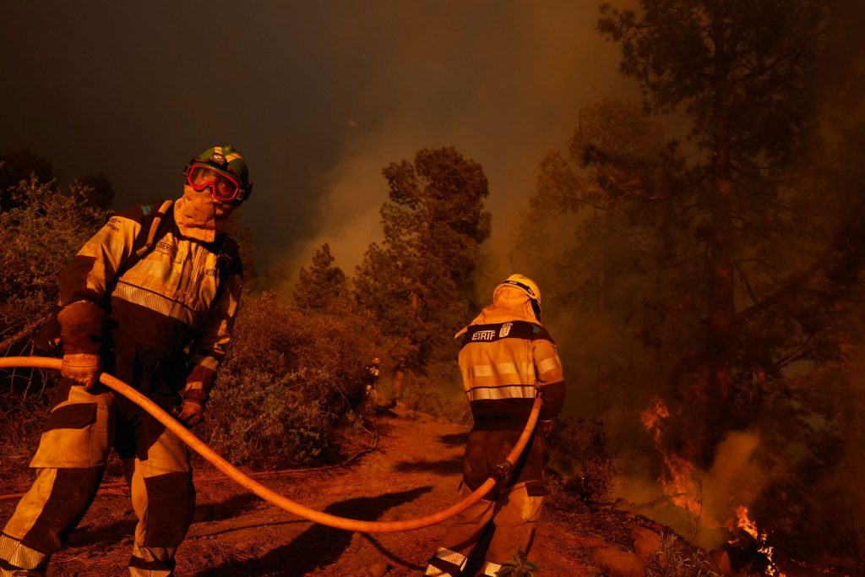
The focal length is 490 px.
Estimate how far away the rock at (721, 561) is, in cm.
561.7
